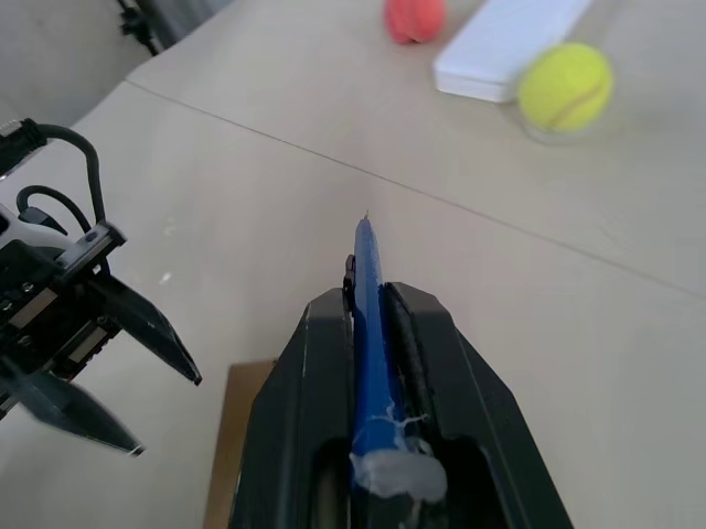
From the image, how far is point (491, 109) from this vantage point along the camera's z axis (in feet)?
1.206

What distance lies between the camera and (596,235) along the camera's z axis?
0.897 feet

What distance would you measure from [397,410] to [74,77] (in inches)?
41.79

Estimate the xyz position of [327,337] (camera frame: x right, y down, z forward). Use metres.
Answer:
(-0.003, 0.012, 0.071)

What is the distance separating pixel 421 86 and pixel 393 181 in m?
0.121

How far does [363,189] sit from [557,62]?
0.553 feet

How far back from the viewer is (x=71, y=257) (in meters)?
0.188

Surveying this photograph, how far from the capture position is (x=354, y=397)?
0.211 ft

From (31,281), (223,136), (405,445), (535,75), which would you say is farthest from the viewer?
(223,136)

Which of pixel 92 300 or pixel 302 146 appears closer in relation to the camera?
pixel 92 300

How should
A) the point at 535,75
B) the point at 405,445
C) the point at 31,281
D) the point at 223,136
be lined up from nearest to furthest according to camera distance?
the point at 405,445 → the point at 31,281 → the point at 535,75 → the point at 223,136

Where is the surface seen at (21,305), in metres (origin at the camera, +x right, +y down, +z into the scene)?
(-0.131, 0.018, 0.173)

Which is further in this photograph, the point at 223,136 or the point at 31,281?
the point at 223,136

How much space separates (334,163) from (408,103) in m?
0.093

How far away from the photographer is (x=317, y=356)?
0.223ft

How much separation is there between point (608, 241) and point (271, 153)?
29.9 centimetres

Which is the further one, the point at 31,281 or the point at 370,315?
the point at 31,281

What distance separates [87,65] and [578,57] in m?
0.944

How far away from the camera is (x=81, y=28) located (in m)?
0.861

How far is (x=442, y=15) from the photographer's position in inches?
17.72

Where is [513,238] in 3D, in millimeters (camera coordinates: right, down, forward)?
(112, -16, 291)

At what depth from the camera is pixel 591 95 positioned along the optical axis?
12.00 inches

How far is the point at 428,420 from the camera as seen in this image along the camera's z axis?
61 mm
